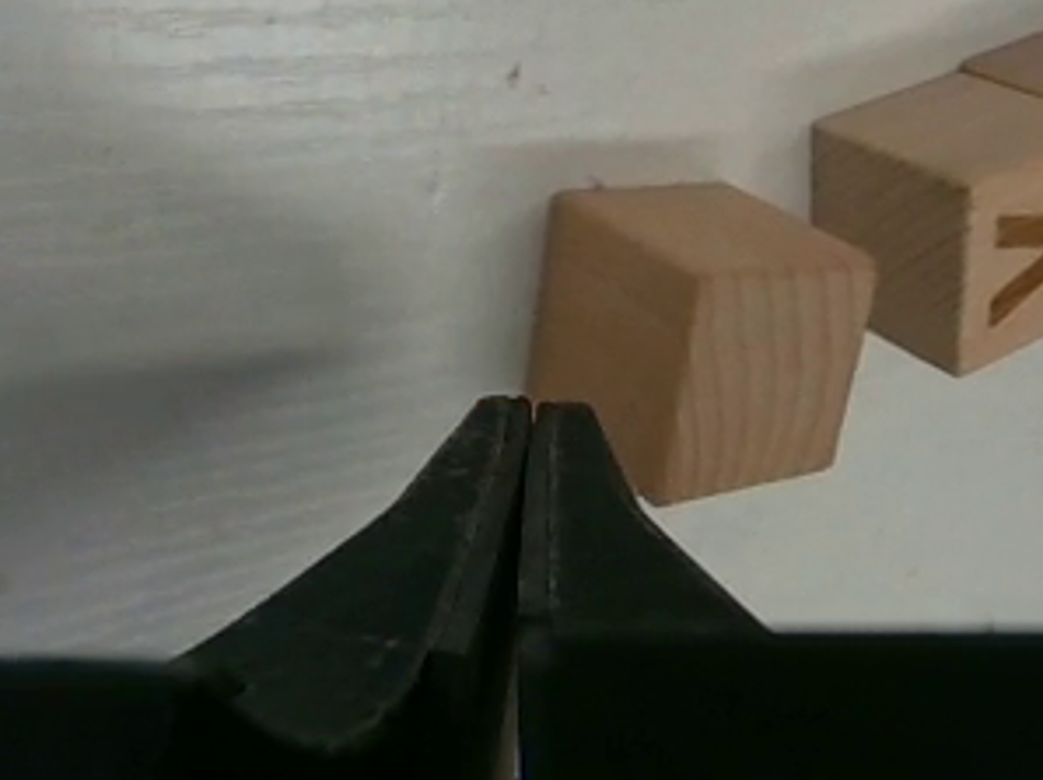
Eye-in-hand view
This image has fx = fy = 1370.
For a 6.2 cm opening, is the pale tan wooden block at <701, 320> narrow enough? Yes.
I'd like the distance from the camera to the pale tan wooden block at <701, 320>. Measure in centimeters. 15
